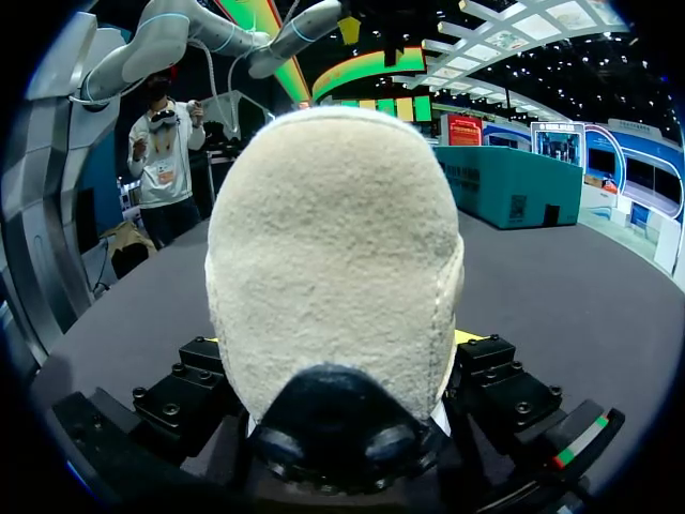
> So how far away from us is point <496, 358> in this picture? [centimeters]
6.4cm
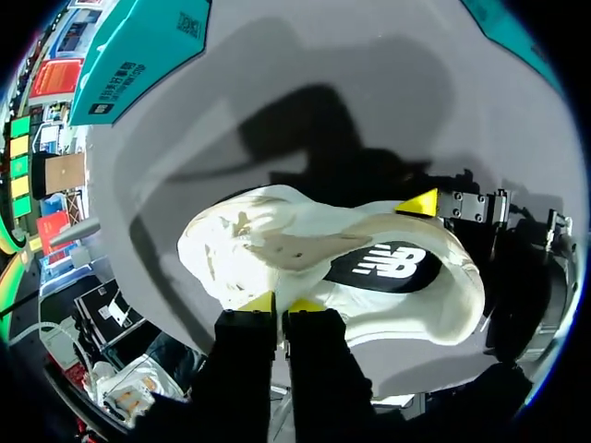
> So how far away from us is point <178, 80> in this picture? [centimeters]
20.6cm
